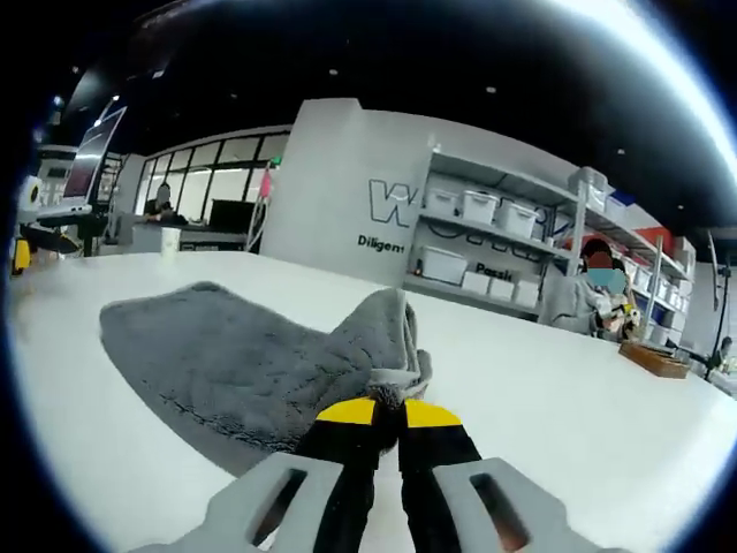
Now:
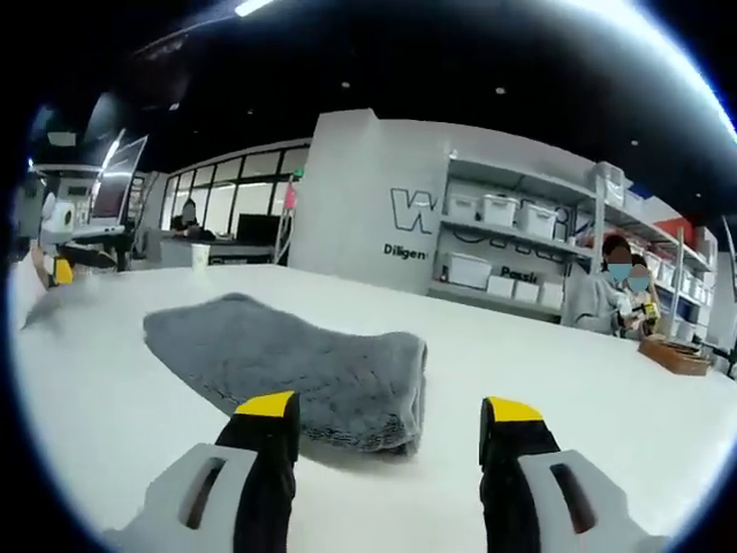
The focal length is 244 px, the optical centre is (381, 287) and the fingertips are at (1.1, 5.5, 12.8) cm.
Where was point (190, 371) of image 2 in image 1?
[144, 376]
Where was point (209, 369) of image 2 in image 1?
[169, 373]
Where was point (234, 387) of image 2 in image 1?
[197, 398]
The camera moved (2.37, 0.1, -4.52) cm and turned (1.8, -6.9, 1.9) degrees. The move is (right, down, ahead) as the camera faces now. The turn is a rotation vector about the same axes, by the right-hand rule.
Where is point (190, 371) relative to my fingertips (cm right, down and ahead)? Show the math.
In image 1: (144, 376)
Lens distortion: too large to triangulate
Estimated depth ≈ 17.2 cm
Right of the camera ≈ -18.4 cm
Down from the camera ≈ 8.1 cm
From the fingertips = (right, down, depth) - fingertips = (-18.4, 8.1, 17.2) - (1.1, 5.5, 12.8) = (-19.5, 2.6, 4.4) cm
If I closed now, would that point be between the fingertips? no
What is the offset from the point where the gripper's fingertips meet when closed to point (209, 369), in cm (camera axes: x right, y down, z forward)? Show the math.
In image 1: (169, 373)
Lens distortion: too large to triangulate
Estimated depth ≈ 18.3 cm
Right of the camera ≈ -16.6 cm
Down from the camera ≈ 7.9 cm
From the fingertips = (right, down, depth) - fingertips = (-16.6, 7.9, 18.3) - (1.1, 5.5, 12.8) = (-17.7, 2.4, 5.5) cm
If I closed now, would that point be between the fingertips? no
